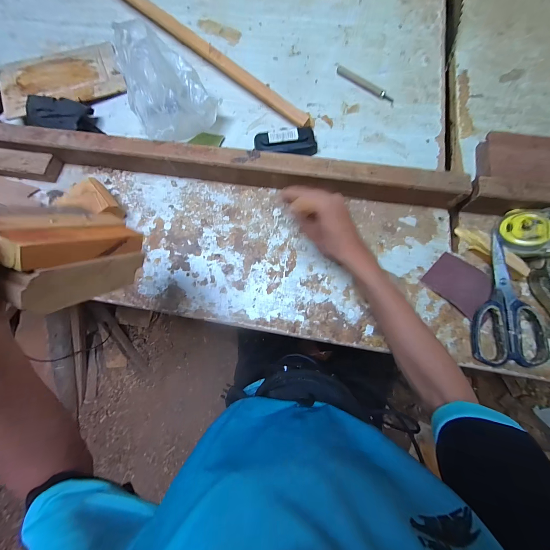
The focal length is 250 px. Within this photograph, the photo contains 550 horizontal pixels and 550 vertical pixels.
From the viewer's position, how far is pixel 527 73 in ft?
1.577

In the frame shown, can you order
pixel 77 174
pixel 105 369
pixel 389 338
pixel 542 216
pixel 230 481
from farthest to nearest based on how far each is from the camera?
pixel 105 369 > pixel 77 174 > pixel 542 216 > pixel 389 338 > pixel 230 481

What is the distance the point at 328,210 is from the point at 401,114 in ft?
1.015

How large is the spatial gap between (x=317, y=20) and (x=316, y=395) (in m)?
0.767

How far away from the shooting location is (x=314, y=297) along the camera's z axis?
0.368 meters

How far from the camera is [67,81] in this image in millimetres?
485

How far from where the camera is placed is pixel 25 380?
0.222m

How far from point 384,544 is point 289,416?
0.629 feet

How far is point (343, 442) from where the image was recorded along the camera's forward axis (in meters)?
0.273

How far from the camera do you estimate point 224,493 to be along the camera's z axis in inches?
8.23

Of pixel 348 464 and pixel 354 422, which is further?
pixel 354 422

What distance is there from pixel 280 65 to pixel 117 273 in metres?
0.534

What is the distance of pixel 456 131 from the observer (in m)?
0.444

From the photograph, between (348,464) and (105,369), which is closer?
(348,464)

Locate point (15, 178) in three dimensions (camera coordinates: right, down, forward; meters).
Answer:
(-0.470, -0.174, 0.447)

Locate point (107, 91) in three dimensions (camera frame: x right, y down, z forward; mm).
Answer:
(-335, -365, 492)

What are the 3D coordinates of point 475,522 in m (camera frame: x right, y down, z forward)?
(0.139, 0.171, 0.171)

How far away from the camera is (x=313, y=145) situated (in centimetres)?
42.7

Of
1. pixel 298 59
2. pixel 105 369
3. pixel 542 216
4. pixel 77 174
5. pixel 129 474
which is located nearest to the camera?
pixel 542 216

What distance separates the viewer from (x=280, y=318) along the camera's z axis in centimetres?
36.1

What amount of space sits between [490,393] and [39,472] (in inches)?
55.33

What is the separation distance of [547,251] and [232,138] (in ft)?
1.684

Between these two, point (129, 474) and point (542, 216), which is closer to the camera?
point (542, 216)
